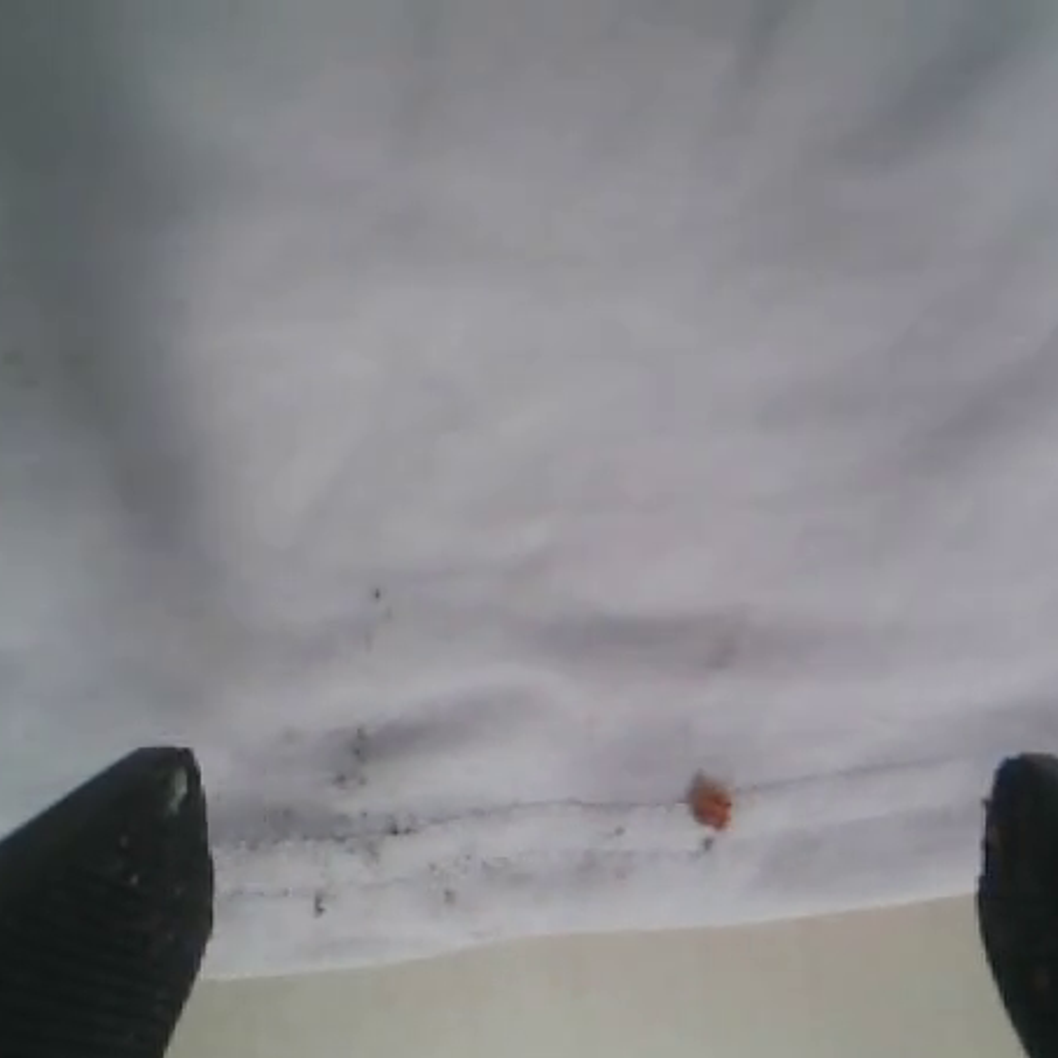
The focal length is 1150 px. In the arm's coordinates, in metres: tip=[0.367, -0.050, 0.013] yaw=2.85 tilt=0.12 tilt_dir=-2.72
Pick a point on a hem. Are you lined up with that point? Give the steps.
Hem: pixel (507, 865)
Spot straight below the gripper: (567, 690)
Offset right in the image ~ -0.008 m
Offset up in the image ~ -0.025 m
Image right, in the arm's axes = (cos(yaw), sin(yaw)) = (cos(2.85), sin(2.85)) = (-0.958, 0.287)
Image up, in the arm's axes = (-sin(yaw), cos(yaw)) = (-0.287, -0.958)
Move = offset right * image right + offset up * image up = -0.008 * (-0.958, 0.287) + (-0.025) * (-0.287, -0.958) = (0.015, 0.022) m
Target = tip + move = (0.367, -0.050) + (0.015, 0.022) = (0.382, -0.028) m
Distance to move = sqrt(0.015**2 + 0.022**2) = 0.027 m
Lined up (within 0.02 m)? 0.027 >= 0.02, so no
